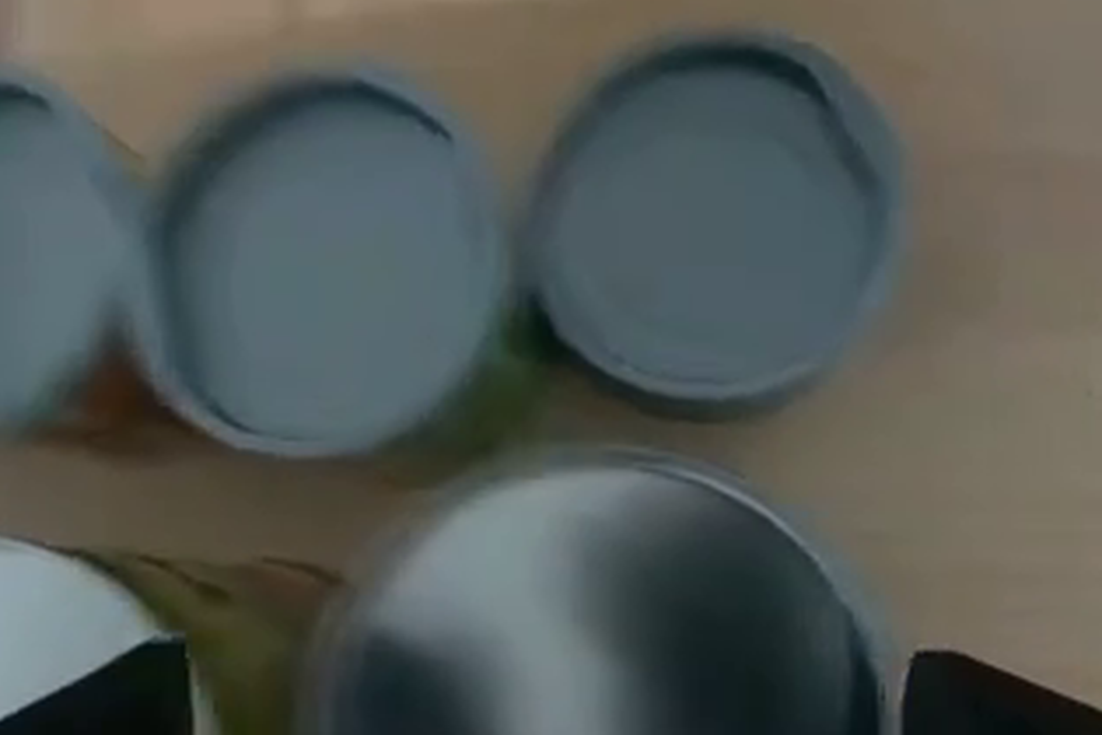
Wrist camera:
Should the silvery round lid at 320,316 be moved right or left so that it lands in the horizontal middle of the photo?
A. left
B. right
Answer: B.
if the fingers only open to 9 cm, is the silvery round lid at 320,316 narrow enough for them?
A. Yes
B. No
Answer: A.
